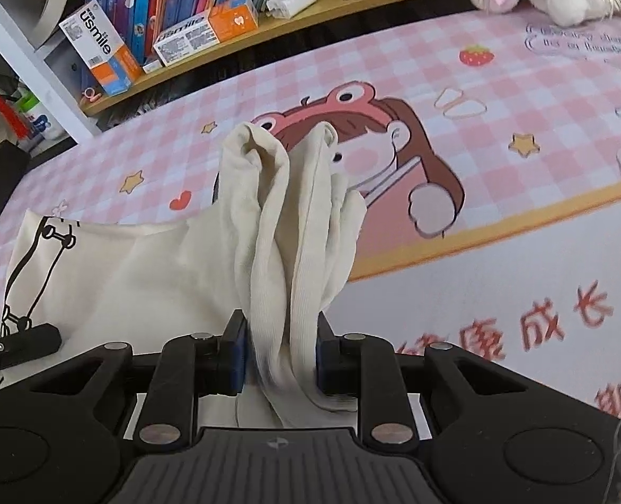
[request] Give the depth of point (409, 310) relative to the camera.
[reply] 9.1 inches
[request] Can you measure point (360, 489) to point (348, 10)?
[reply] 19.8 inches
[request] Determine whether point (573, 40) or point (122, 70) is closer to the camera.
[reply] point (573, 40)
